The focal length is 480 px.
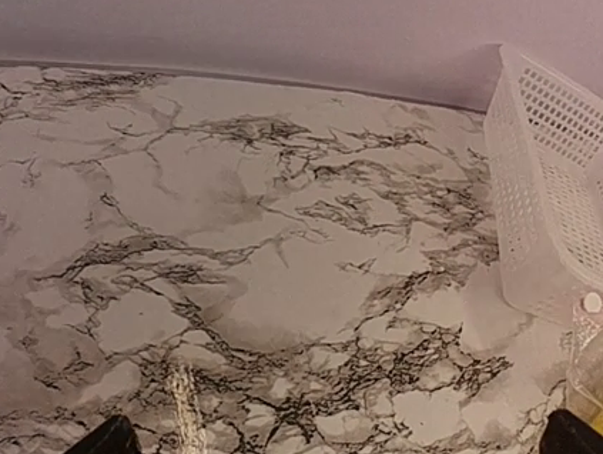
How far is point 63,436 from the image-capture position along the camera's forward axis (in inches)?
9.00

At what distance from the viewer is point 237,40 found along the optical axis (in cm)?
44.7

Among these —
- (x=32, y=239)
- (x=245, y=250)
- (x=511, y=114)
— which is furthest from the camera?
(x=511, y=114)

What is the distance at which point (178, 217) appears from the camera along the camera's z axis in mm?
341

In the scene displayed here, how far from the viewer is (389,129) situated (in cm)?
49.6

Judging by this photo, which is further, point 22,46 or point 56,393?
point 22,46

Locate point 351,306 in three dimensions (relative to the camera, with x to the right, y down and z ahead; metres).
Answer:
(0.036, 0.058, 0.348)

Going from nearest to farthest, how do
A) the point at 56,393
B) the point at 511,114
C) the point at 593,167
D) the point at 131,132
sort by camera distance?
the point at 56,393, the point at 131,132, the point at 511,114, the point at 593,167

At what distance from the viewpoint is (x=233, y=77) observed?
0.462 metres

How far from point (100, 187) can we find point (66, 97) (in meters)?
0.102

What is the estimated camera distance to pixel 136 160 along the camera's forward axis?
0.356 metres

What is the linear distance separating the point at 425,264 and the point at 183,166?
0.216 metres

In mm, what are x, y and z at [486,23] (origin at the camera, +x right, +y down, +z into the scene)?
(215, -236, 497)

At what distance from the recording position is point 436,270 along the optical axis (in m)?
0.399

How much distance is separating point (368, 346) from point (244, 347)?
0.295 feet

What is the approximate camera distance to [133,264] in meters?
0.307

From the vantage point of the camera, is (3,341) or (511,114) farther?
(511,114)

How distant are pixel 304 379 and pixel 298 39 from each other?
0.331 meters

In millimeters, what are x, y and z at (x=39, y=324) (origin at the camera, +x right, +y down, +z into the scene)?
(-159, 60, 259)

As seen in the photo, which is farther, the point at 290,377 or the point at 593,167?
the point at 593,167

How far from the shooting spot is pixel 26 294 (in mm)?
266

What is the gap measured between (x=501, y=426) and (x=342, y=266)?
17.7 centimetres

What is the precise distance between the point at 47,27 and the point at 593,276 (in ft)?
1.634
